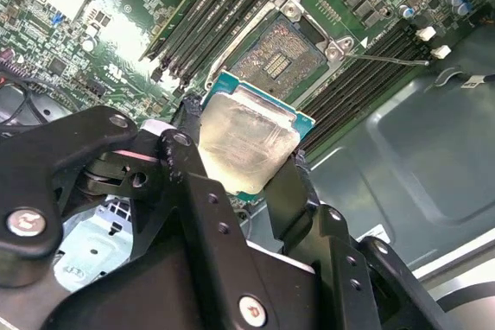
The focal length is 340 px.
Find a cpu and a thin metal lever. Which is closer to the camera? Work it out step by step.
Cpu: at (249, 143), depth ≈ 14.4 cm
Thin metal lever: at (391, 60), depth ≈ 25.8 cm
Depths: 14.4 < 25.8
Closer to the camera: cpu
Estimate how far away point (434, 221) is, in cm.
19.5
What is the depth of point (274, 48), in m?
0.257
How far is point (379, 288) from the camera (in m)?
0.103
